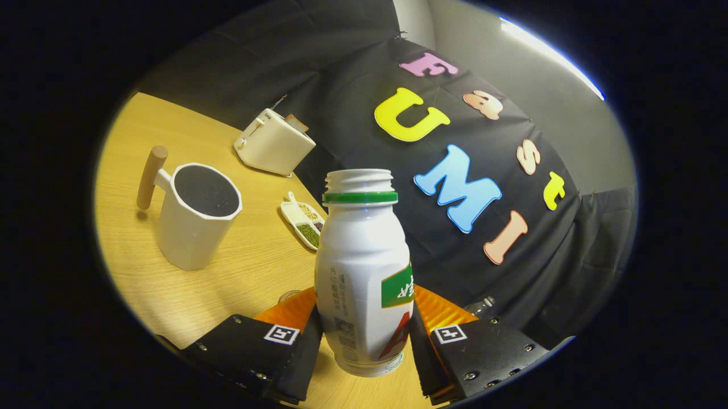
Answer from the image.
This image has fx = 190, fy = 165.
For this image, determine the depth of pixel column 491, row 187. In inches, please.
25.0 inches.
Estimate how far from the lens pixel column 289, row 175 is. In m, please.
0.584 metres.
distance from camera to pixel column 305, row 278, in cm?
27.3 centimetres.
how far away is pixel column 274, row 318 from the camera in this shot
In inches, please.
3.2 inches.
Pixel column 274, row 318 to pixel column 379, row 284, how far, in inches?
2.6 inches.
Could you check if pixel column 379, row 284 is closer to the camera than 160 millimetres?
Yes.
